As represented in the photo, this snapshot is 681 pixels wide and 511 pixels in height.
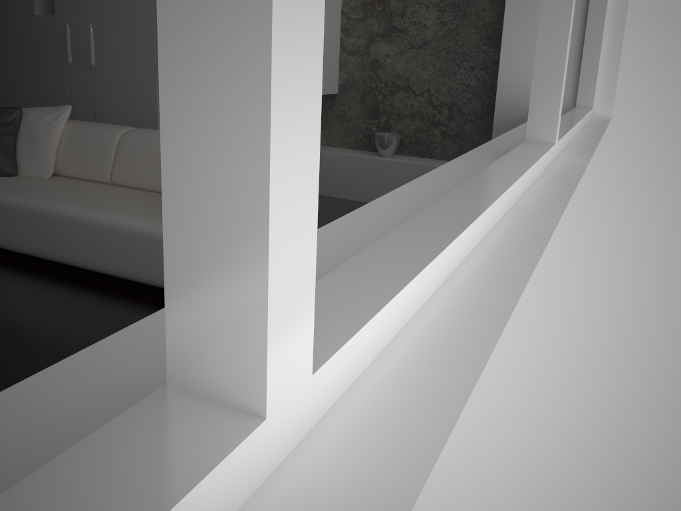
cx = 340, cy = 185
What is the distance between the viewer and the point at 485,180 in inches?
59.0

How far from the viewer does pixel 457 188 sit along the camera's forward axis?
139 cm

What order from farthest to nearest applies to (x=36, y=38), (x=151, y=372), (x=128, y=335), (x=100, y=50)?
(x=36, y=38), (x=100, y=50), (x=128, y=335), (x=151, y=372)

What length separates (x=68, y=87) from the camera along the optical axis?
249 inches

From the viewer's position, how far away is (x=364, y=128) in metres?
5.15

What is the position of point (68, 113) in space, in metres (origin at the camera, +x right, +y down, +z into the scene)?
(-1.79, -0.47, 3.86)

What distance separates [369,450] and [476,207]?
75 cm

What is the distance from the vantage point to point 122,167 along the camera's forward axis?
3598 mm

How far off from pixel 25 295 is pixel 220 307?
283 cm

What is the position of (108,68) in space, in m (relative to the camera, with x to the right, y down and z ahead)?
(-2.39, -1.20, 6.01)

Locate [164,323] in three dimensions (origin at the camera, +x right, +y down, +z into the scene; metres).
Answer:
(-0.24, 0.19, 0.79)

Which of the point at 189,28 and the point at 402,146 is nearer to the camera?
the point at 189,28

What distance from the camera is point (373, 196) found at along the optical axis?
492 centimetres

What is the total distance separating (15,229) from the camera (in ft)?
10.6

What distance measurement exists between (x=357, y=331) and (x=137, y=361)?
26 cm

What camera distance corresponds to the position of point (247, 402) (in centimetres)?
50

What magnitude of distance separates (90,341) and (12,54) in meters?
5.38

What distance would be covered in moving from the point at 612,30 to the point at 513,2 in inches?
27.2

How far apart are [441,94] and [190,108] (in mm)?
4469

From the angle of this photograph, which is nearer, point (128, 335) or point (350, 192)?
point (128, 335)

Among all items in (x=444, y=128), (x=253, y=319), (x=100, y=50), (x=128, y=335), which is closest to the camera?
(x=253, y=319)

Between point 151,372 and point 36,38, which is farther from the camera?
point 36,38

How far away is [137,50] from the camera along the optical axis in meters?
5.79
